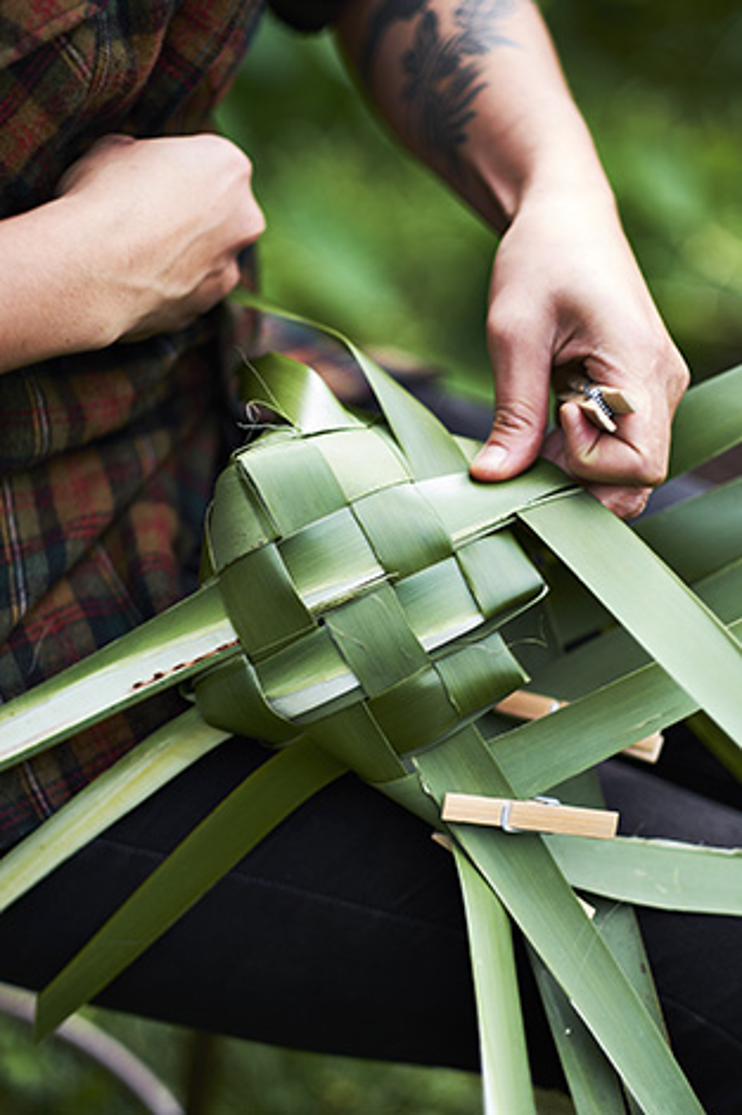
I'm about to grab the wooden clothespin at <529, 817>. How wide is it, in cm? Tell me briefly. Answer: Maybe 1.3 centimeters.
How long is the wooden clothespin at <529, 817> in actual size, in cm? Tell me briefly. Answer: Around 7.0 centimeters, longest side.
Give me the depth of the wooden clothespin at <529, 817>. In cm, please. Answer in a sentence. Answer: Its depth is about 65.7 centimeters.
